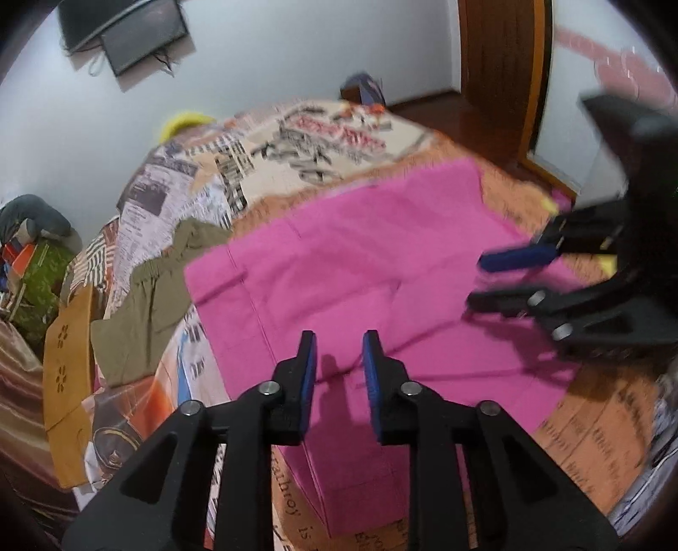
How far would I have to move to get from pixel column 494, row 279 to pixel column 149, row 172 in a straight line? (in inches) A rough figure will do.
29

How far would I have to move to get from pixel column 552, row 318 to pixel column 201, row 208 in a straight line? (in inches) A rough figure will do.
22

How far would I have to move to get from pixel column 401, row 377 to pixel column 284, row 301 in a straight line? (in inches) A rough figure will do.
4

